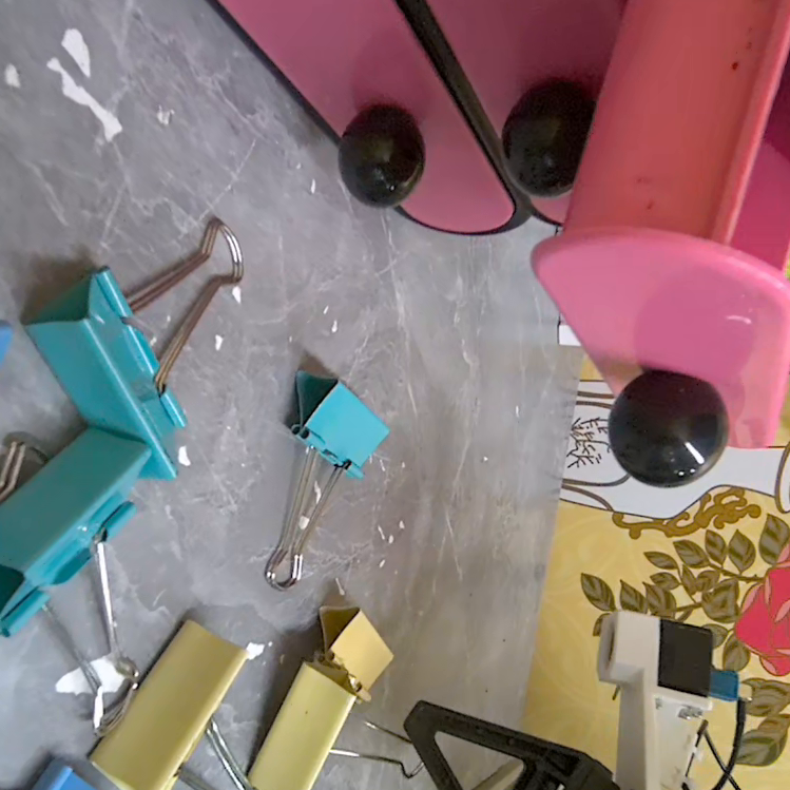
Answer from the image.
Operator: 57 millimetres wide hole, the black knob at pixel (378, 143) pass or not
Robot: yes
